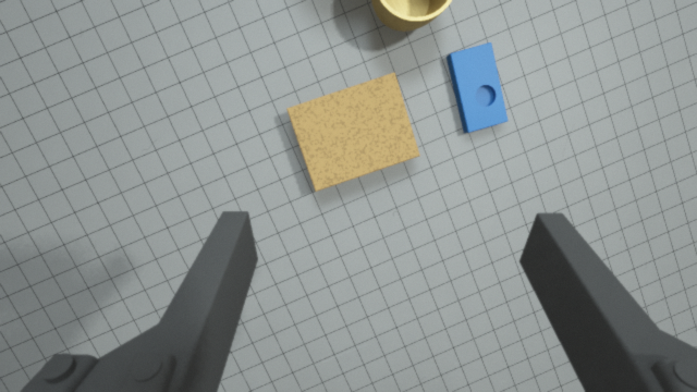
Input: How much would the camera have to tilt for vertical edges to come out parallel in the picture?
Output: About 82 degrees
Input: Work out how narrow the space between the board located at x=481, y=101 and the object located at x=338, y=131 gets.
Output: About 0.04 meters
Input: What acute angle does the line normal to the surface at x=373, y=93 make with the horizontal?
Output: About 90 degrees
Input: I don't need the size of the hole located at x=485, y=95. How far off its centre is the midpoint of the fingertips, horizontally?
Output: About 0.13 meters
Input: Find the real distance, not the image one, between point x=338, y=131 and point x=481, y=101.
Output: About 0.12 meters
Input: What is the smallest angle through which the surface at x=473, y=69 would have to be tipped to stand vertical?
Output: About 90 degrees
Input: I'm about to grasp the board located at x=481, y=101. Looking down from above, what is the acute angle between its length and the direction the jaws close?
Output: About 74 degrees
